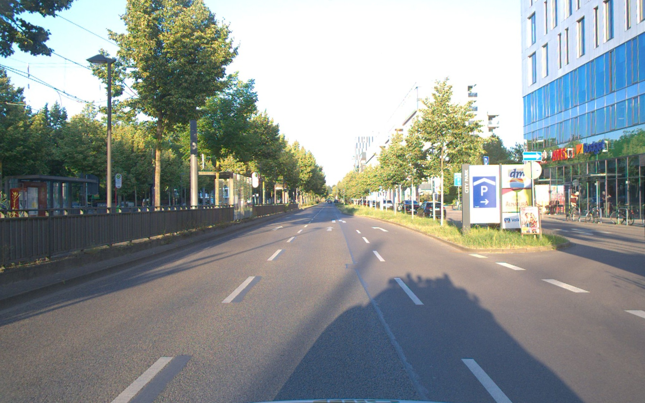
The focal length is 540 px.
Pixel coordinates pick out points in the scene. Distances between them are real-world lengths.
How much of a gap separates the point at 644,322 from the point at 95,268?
376 inches

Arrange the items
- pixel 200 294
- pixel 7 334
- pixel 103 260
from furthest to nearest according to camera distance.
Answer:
1. pixel 103 260
2. pixel 200 294
3. pixel 7 334

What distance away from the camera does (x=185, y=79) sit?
700 inches

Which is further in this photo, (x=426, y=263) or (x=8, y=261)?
(x=426, y=263)

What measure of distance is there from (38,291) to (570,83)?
42.2 metres

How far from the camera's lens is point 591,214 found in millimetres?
32680

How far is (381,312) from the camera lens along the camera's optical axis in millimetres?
7742

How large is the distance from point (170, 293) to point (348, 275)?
3.82m

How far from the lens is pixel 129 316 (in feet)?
23.3

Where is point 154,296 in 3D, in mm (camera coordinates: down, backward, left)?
(1473, -8497, 2723)

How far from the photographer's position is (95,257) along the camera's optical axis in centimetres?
1193

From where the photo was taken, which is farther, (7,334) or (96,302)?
(96,302)

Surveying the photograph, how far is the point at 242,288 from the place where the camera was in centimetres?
942

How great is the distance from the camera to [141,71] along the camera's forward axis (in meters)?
17.8

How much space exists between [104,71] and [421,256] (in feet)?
39.2

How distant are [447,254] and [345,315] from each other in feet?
28.7

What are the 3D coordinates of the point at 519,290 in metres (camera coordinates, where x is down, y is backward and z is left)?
(1.46, -8.99, -3.18)

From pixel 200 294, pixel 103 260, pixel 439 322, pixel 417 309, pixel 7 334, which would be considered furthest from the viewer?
pixel 103 260

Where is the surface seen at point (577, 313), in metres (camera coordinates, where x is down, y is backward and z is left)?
(1.50, -7.37, -3.39)

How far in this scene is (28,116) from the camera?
98.2 ft

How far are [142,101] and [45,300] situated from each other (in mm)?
10257

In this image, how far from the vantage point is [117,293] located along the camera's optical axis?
28.8 ft

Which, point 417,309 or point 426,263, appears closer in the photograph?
point 417,309
